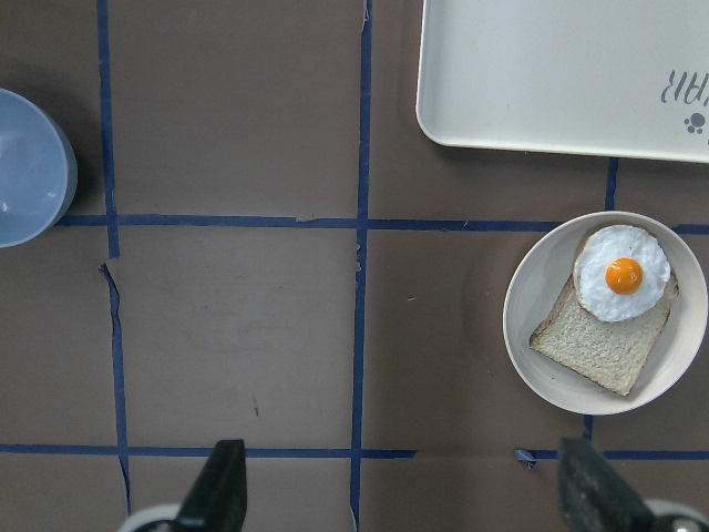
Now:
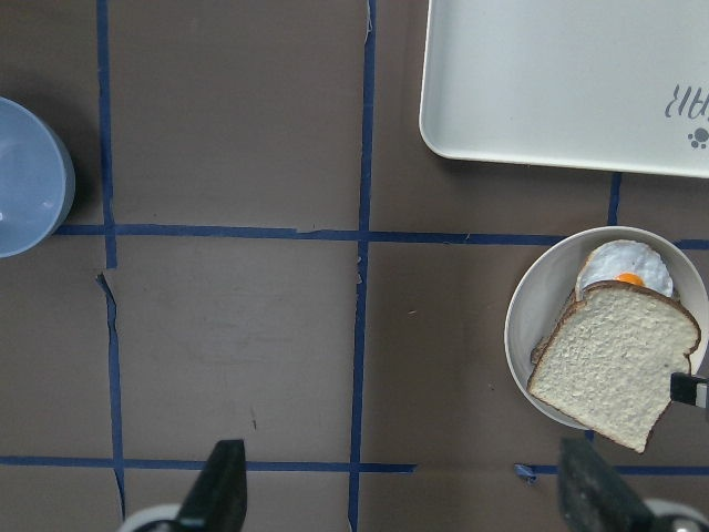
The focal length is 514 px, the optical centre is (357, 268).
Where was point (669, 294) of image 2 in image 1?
[667, 278]
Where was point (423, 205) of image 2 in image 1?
[421, 193]
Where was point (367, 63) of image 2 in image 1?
[364, 52]
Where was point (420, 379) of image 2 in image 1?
[420, 366]
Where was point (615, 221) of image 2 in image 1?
[612, 206]
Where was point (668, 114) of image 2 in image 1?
[664, 100]
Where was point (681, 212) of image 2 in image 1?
[678, 197]
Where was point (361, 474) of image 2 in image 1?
[362, 460]
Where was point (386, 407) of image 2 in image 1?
[386, 393]
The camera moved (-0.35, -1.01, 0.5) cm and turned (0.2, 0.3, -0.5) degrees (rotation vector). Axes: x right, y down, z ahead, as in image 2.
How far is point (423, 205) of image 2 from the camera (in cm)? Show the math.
Match in image 1: (421, 193)
Lens distortion: small
Corrected for the turn = (421, 193) rotated by (-0.2, -0.3, 0.5) degrees = (419, 195)
Parallax in y = 195 - 205 = -10 px
Pixels from centre = 195 - 268 = -73 px
Depth = (focal length * move down - pixels from centre * move ahead) / parallax = (514 * (-1.01) - (-73) * 0.5) / (-10) = (-519.14 - (-36.5)) / (-10) = -482.64 / (-10) = 48.3 cm
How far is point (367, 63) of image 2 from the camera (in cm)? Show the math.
Match in image 1: (364, 52)
Lens distortion: small
Corrected for the turn = (364, 52) rotated by (-0.2, -0.3, 0.5) degrees = (363, 54)
Parallax in y = 54 - 63 = -9 px, too small to triangulate
Estimated depth ≈ 46.8 cm
